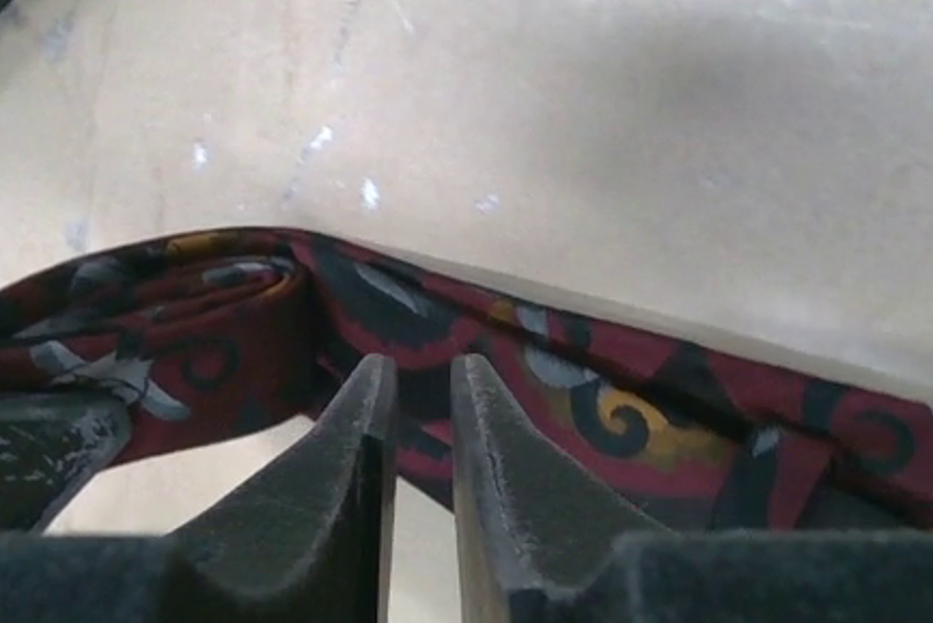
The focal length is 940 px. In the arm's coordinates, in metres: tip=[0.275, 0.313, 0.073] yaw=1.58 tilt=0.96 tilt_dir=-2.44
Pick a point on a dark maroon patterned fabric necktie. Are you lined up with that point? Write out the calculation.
Dark maroon patterned fabric necktie: at (223, 322)
Spot straight below the gripper: (626, 304)
Error right in the image ≈ -0.089 m
Error up in the image ≈ -0.013 m
Image right, in the arm's axes = (cos(yaw), sin(yaw)) = (cos(1.58), sin(1.58)) = (-0.009, 1.000)
Image up, in the arm's axes = (-sin(yaw), cos(yaw)) = (-1.000, -0.009)
Move = error right * image right + error up * image up = -0.089 * (-0.009, 1.000) + (-0.013) * (-1.000, -0.009) = (0.014, -0.089) m
Goal = tip + move = (0.275, 0.313) + (0.014, -0.089) = (0.289, 0.224) m
Length of the move = sqrt(0.014^2 + (-0.089)^2) = 0.090 m
Lined up (within 0.02 m)? 0.090 >= 0.02, so no
